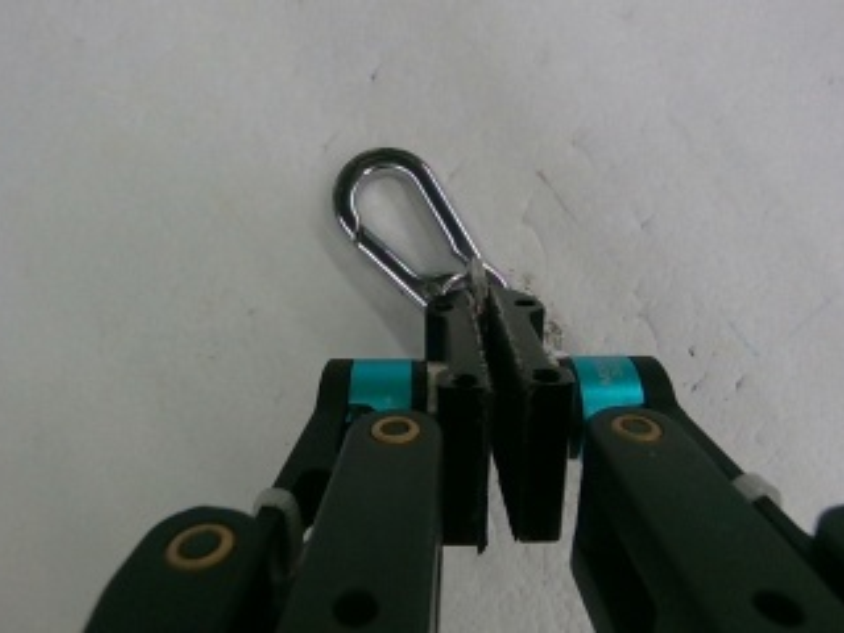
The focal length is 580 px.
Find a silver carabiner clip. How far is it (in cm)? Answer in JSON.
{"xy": [386, 162], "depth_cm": 12.6}
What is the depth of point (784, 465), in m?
0.130
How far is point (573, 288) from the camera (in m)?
0.129
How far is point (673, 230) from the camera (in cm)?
13.0
